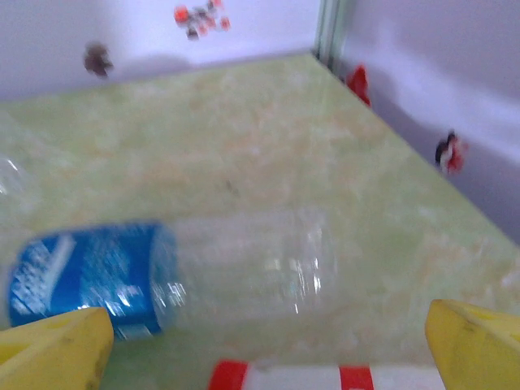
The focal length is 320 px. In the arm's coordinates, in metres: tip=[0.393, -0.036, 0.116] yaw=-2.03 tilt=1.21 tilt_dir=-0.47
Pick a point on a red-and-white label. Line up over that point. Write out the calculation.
Red-and-white label: at (284, 378)
Where the gripper would land: below the image
Offset right in the image ≈ 0.011 m
Offset up in the image ≈ 0.010 m
Image right, in the arm's axes = (cos(yaw), sin(yaw)) = (cos(-2.03), sin(-2.03)) = (-0.443, -0.896)
Image up, in the arm's axes = (-sin(yaw), cos(yaw)) = (0.896, -0.443)
Move = offset right × image right + offset up × image up = 0.011 × (-0.443, -0.896) + 0.010 × (0.896, -0.443) = (0.004, -0.014) m
New position = tip + move = (0.393, -0.036) + (0.004, -0.014) = (0.397, -0.050) m
Length of the move = √(0.004² + (-0.014)²) = 0.015 m
Lined up before moving (within 0.02 m)? 0.015 < 0.02, so yes
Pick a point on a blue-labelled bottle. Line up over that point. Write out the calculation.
Blue-labelled bottle: at (163, 272)
Where the gripper would land: below the image
Offset right in the image ≈ -0.053 m
Offset up in the image ≈ 0.048 m
Image right, in the arm's axes = (cos(yaw), sin(yaw)) = (cos(-2.03), sin(-2.03)) = (-0.443, -0.896)
Image up, in the arm's axes = (-sin(yaw), cos(yaw)) = (0.896, -0.443)
Move = offset right × image right + offset up × image up = -0.053 × (-0.443, -0.896) + 0.048 × (0.896, -0.443) = (0.066, 0.026) m
New position = tip + move = (0.393, -0.036) + (0.066, 0.026) = (0.459, -0.010) m
Length of the move = √(0.066² + 0.026²) = 0.071 m
Lined up before moving (within 0.02 m)? 0.071 ≥ 0.02, so no
